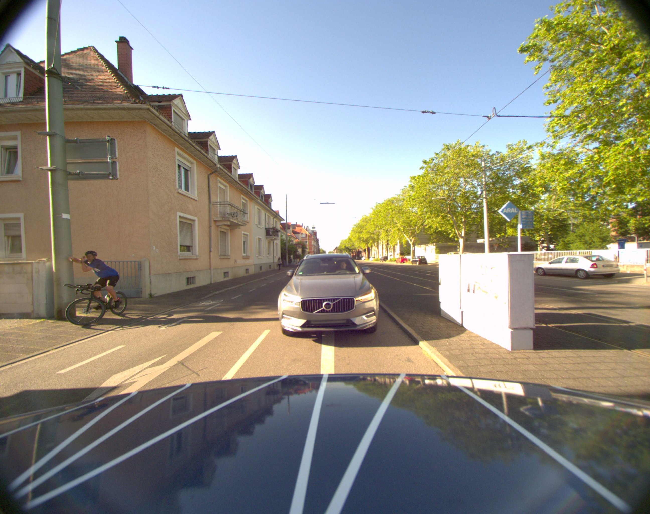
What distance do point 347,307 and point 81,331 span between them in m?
6.54

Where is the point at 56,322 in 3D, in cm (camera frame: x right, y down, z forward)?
(-682, 160, 577)

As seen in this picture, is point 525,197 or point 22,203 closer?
point 22,203

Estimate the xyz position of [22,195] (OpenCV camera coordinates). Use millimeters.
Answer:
(-12224, -2570, 9177)

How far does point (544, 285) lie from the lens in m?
10.9

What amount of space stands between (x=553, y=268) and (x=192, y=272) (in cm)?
2276

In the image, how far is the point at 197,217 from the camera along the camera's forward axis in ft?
41.9

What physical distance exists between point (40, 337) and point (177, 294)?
224 inches

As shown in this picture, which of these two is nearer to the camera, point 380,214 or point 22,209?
point 22,209

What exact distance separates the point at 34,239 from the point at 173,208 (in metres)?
5.10

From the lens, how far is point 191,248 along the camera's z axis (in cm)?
1246

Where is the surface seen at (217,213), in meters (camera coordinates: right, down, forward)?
(-7.17, -3.05, 15.09)

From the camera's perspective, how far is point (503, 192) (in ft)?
89.0

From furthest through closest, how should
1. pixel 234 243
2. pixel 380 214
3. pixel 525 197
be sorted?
pixel 380 214 > pixel 525 197 > pixel 234 243

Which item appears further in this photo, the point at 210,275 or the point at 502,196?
the point at 502,196

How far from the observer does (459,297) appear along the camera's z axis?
437 cm

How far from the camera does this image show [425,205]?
27.6 m

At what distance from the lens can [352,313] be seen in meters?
3.74

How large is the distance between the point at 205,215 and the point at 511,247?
52.0 metres

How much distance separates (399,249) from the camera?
225ft

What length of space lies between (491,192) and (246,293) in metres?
31.4

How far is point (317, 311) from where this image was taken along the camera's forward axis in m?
3.83

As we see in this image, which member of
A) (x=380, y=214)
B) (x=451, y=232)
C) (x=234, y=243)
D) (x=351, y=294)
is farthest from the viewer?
(x=380, y=214)
